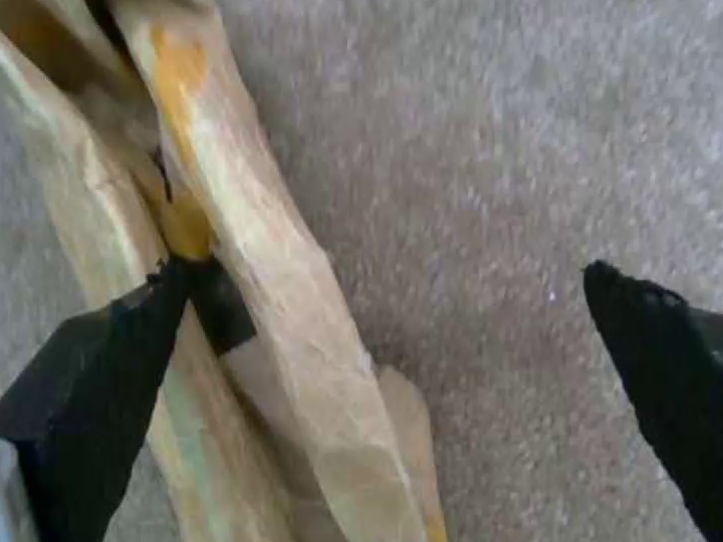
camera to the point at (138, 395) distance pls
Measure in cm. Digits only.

9.7

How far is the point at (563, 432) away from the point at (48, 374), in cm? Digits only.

13.9

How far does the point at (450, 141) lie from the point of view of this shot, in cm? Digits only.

15.9

